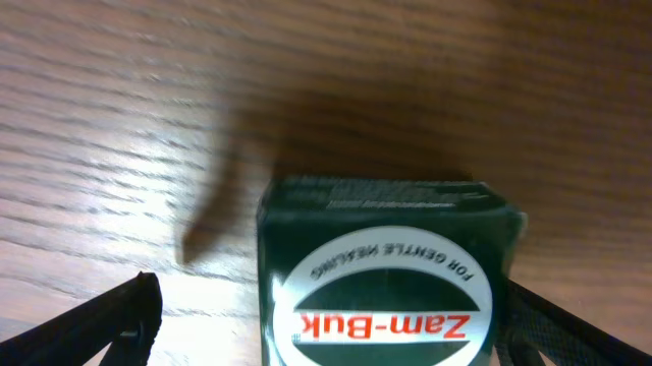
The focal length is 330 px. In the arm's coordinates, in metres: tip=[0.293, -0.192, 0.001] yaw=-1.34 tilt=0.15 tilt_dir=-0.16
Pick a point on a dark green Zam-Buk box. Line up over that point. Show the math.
Dark green Zam-Buk box: pixel (385, 252)
Where the gripper would land: (322, 302)
Error right in the picture ≈ 0.014 m
Error up in the picture ≈ 0.023 m
Picture right, in the arm's axes = (cos(yaw), sin(yaw)) = (cos(-1.34), sin(-1.34)) = (0.229, -0.973)
Picture up, in the arm's axes = (-sin(yaw), cos(yaw)) = (0.973, 0.229)
Move = error right · picture right + error up · picture up = 0.014 · (0.229, -0.973) + 0.023 · (0.973, 0.229) = (0.026, -0.008) m
Target = tip + move = (0.293, -0.192) + (0.026, -0.008) = (0.319, -0.200) m
Length of the move = √(0.026² + (-0.008)²) = 0.027 m
Lined up already (within 0.02 m)? 0.027 ≥ 0.02, so no
